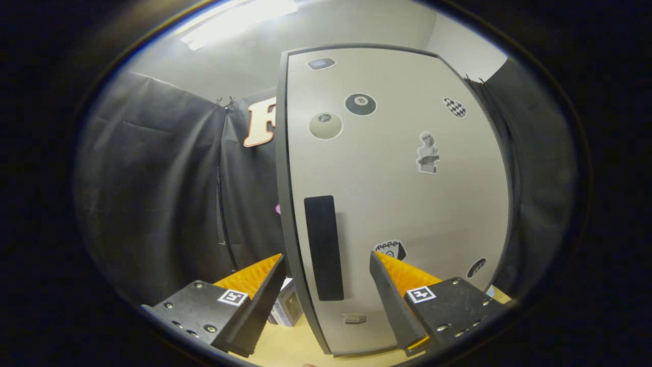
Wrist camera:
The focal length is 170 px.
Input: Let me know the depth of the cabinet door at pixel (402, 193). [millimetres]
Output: about 185 millimetres
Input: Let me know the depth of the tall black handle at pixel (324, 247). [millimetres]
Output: about 182 millimetres
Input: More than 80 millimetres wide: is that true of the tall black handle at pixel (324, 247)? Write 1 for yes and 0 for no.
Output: 0
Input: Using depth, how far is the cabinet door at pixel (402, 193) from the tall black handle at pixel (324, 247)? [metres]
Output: about 0.117 metres
